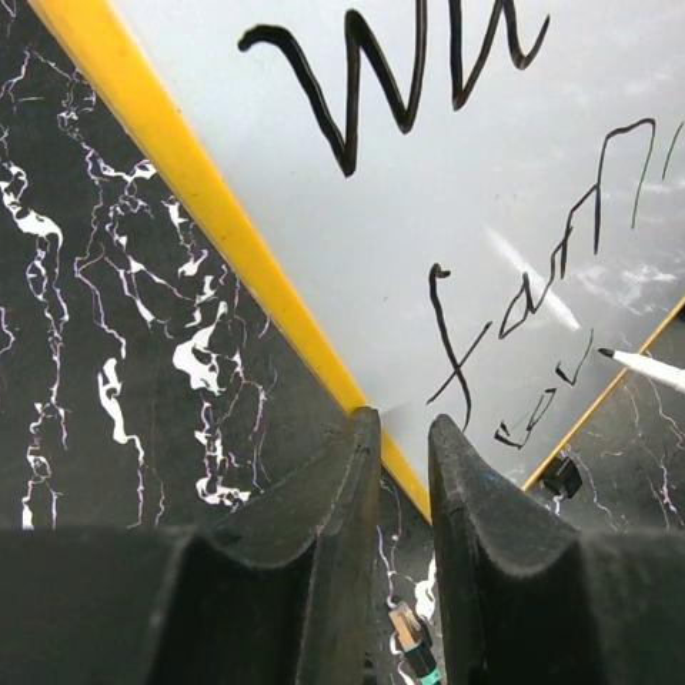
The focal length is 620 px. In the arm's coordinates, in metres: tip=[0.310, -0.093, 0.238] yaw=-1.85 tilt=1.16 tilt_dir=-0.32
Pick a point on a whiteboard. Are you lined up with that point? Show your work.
Whiteboard: at (500, 200)
Spot straight below the gripper: (394, 440)
Gap right in the picture ≈ 0.023 m
Gap up in the picture ≈ 0.053 m
Picture right, in the arm's axes = (cos(yaw), sin(yaw)) = (cos(-1.85), sin(-1.85)) = (-0.276, -0.961)
Picture up, in the arm's axes = (-sin(yaw), cos(yaw)) = (0.961, -0.276)
Move = gap right × picture right + gap up × picture up = 0.023 × (-0.276, -0.961) + 0.053 × (0.961, -0.276) = (0.045, -0.037) m
New position = tip + move = (0.310, -0.093) + (0.045, -0.037) = (0.355, -0.130) m
Distance to move = √(0.045² + (-0.037)²) = 0.058 m
Lined up (within 0.02 m)? 0.058 ≥ 0.02, so no
